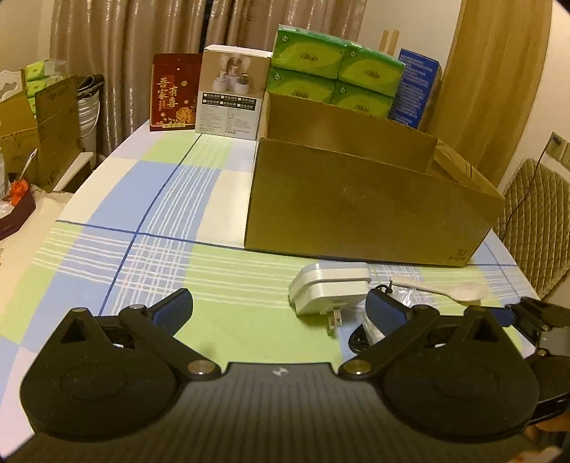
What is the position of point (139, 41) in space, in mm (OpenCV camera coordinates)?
(-747, -985, 1005)

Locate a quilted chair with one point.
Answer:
[534, 221]

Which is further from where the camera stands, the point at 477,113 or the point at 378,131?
the point at 477,113

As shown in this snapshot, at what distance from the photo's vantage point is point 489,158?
2.448ft

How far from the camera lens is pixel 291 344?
8.42 inches

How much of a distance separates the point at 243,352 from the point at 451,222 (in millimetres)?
276

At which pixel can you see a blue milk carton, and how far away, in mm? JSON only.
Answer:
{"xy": [415, 89], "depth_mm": 463}

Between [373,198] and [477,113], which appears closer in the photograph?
[373,198]

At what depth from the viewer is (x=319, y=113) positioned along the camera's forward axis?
1.300 ft

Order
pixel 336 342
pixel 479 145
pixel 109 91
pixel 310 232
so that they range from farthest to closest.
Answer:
1. pixel 109 91
2. pixel 479 145
3. pixel 310 232
4. pixel 336 342

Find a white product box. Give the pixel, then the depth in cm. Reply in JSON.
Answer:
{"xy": [232, 95], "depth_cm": 47.0}

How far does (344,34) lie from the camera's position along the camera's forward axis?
3.795 ft

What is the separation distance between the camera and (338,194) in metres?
0.249

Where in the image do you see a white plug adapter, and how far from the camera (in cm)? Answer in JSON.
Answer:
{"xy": [329, 286], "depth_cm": 20.4}

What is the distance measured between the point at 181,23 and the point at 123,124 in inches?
26.68

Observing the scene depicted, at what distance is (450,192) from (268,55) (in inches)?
15.79

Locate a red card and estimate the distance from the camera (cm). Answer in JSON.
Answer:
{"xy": [175, 95], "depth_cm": 45.4}

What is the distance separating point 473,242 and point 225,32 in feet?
4.520

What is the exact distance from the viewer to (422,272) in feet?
1.049

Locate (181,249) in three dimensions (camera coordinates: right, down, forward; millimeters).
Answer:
(-106, 25, 274)

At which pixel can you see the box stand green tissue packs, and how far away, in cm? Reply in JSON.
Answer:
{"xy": [333, 74], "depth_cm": 44.8}

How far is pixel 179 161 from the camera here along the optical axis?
416 millimetres

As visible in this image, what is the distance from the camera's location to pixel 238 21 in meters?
1.043
